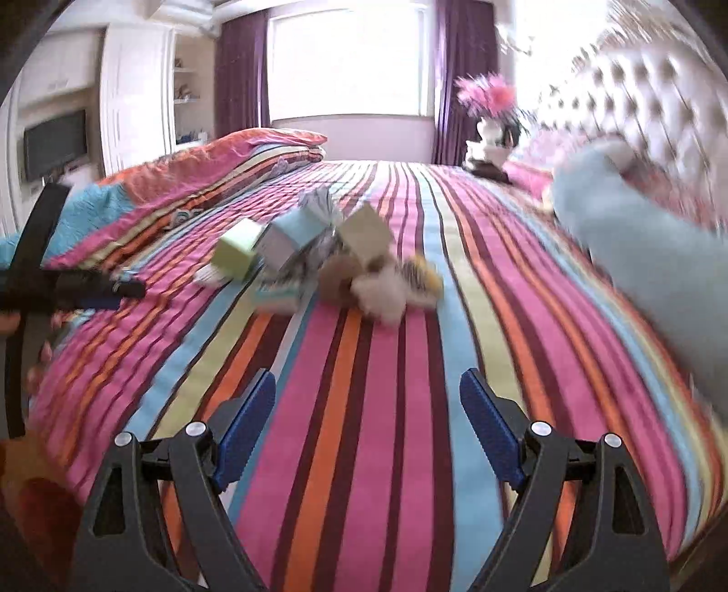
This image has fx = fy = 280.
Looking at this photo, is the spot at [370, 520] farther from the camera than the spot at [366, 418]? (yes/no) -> No
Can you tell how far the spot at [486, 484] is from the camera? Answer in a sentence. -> From the viewpoint of this photo, the spot at [486, 484] is 14.7 centimeters away.
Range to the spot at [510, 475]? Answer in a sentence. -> The camera's distance to the spot at [510, 475] comes out to 6.4 centimeters.
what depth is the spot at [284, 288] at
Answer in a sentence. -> The camera's distance to the spot at [284, 288] comes out to 30.7 centimeters.
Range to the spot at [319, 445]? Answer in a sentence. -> The camera is separated from the spot at [319, 445] by 17.5 centimeters.
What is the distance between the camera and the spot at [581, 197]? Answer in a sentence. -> The spot at [581, 197] lies at roughly 52.9 centimeters from the camera.
